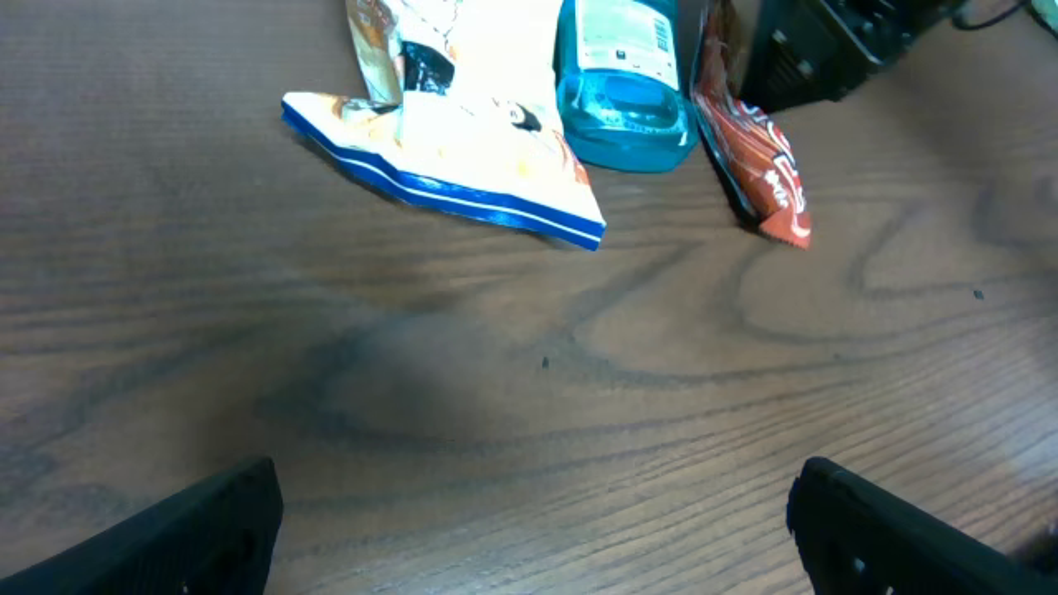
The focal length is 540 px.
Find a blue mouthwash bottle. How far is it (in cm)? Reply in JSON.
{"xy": [622, 106], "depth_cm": 26.8}
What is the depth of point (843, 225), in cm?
33.1
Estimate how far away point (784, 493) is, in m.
0.249
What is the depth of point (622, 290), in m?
0.265
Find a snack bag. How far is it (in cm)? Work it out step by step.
Pixel: (453, 141)
Edge pixels: (290, 124), (561, 124)
Apparent size = 561 - 290 = 271 px
True size ≈ 11.8 cm
Depth = focal length * true size / apparent size = 540 * 11.8 / 271 = 23.5 cm
